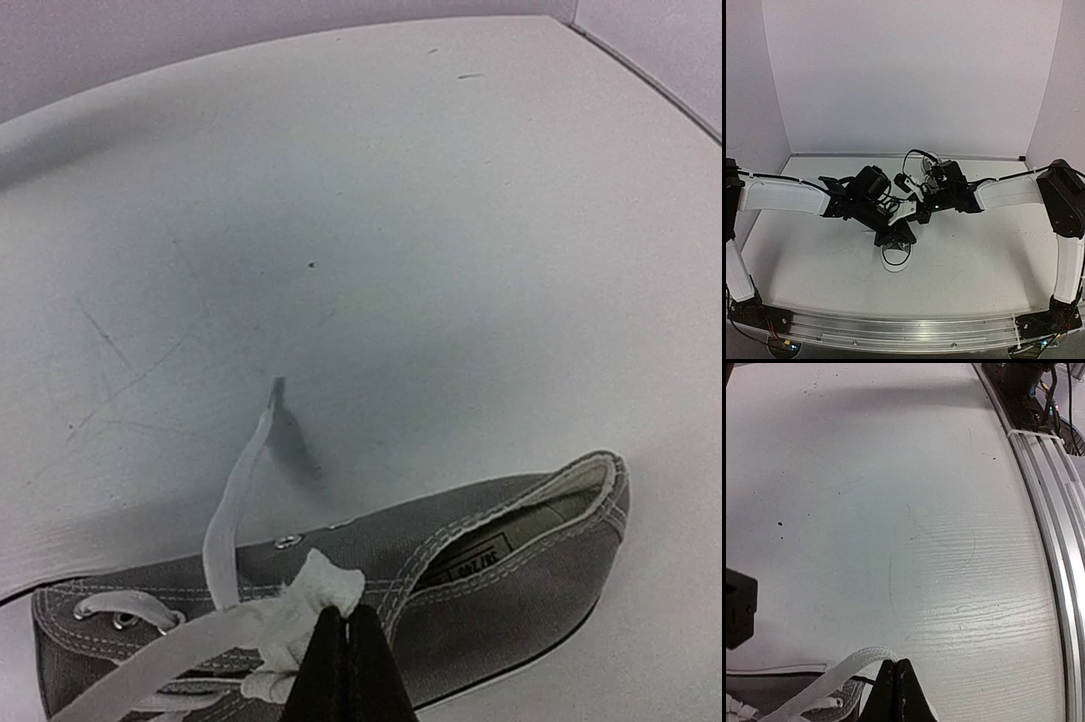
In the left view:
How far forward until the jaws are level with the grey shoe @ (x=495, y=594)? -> 1.4 inches.
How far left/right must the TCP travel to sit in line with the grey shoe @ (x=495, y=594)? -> Right by 1.7 inches.
